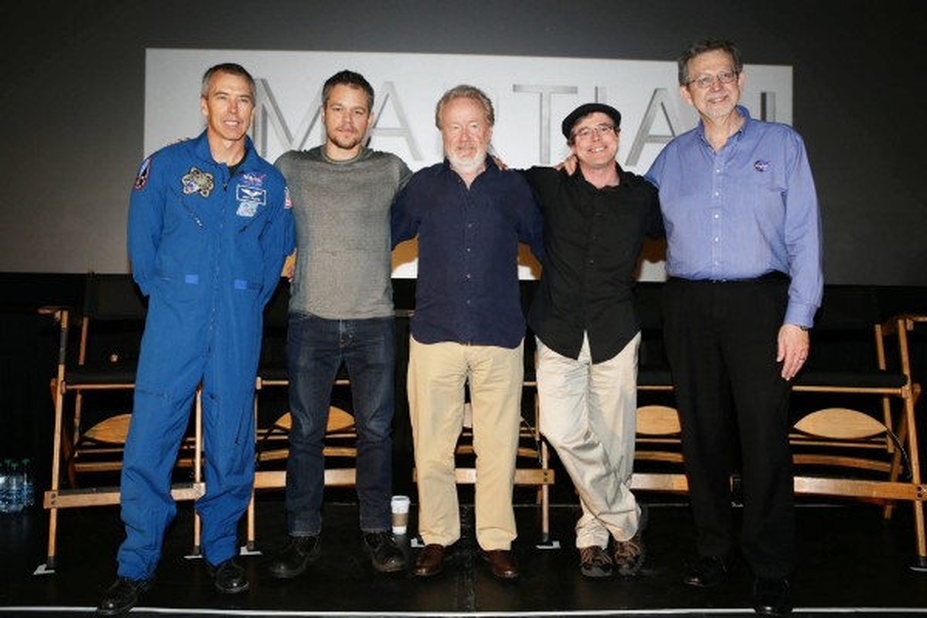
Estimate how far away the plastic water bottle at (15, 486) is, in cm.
407.4
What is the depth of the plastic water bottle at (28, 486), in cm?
419.9
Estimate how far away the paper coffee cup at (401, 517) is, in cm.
351.0
